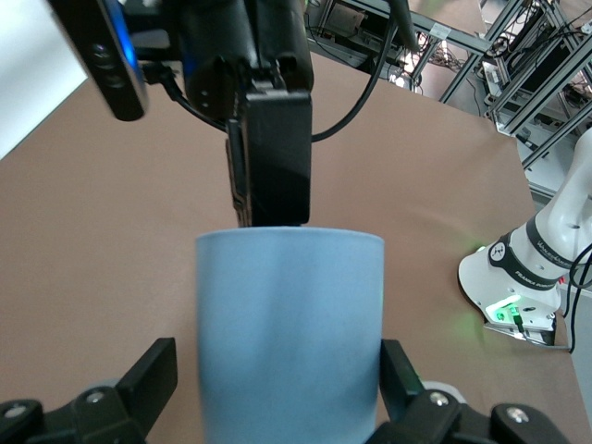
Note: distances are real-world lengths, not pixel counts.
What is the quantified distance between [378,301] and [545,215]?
0.583 metres

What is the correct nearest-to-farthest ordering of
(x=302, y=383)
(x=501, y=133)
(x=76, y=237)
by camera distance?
1. (x=302, y=383)
2. (x=76, y=237)
3. (x=501, y=133)

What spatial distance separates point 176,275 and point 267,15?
20.49 inches

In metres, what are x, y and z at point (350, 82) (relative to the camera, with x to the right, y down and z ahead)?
(0.157, -0.439, 1.096)

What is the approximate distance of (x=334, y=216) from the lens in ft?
2.562

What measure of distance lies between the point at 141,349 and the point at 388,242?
0.517m

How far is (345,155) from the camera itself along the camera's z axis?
0.902 meters

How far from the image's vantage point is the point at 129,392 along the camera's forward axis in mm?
114

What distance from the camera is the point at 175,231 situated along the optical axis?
0.661 meters

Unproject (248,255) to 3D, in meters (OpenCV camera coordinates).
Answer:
(-0.018, 0.010, 0.126)

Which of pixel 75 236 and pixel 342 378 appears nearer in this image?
pixel 342 378

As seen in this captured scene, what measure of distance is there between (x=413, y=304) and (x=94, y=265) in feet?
1.915

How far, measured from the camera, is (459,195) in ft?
3.066

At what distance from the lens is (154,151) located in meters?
0.752

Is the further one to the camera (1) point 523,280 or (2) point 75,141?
(2) point 75,141

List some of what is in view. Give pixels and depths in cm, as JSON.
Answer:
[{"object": "cup", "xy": [289, 333], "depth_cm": 12.3}]

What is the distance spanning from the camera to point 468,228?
87.4 centimetres

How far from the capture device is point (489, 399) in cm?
64.1
